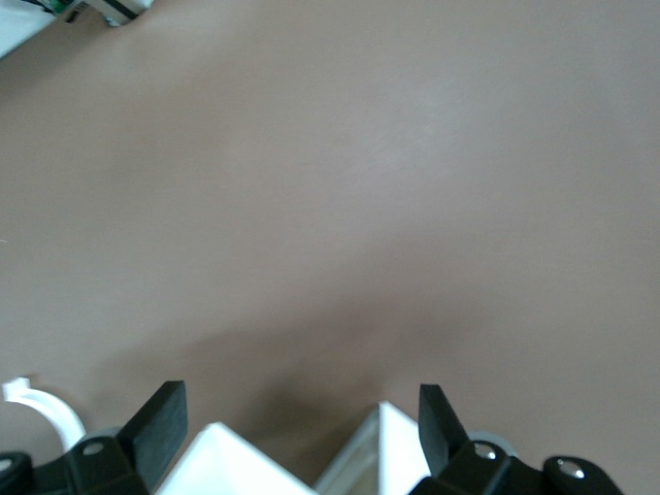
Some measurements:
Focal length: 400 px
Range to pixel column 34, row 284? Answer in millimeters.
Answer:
548 mm
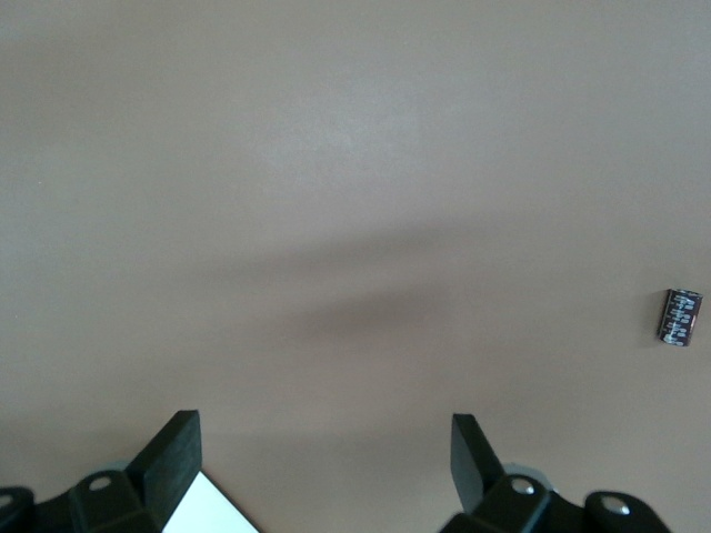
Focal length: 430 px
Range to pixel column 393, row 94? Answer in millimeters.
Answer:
462 mm
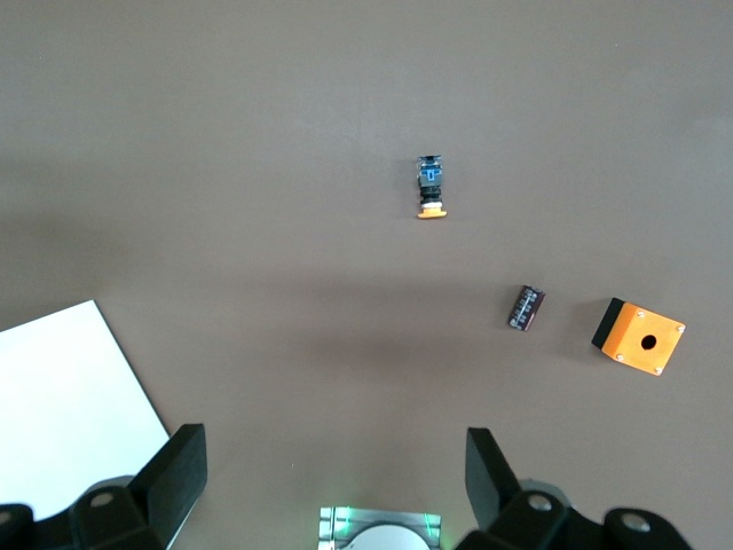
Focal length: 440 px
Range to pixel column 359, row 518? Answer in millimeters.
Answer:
721 mm
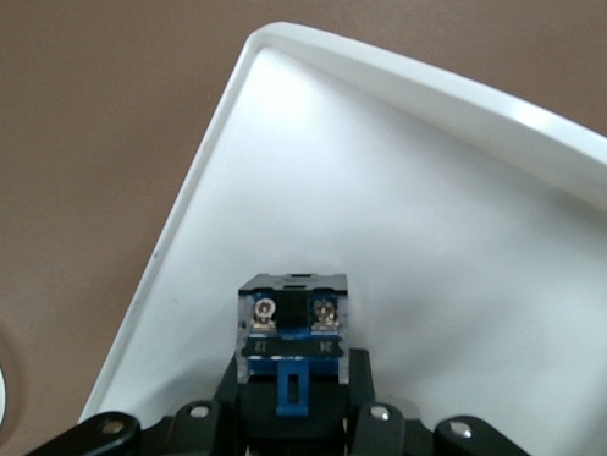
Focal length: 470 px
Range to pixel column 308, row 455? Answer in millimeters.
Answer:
127 mm
